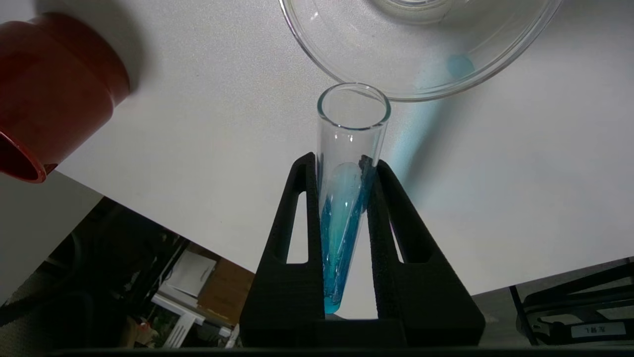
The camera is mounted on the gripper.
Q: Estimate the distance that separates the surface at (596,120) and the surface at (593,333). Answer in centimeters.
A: 22.1
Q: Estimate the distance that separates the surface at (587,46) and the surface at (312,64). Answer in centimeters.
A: 12.5
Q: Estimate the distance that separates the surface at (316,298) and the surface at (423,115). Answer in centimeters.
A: 13.8
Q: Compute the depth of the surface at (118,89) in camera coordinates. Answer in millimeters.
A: 233
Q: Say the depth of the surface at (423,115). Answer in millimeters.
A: 180
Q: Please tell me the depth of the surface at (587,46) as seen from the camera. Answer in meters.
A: 0.130
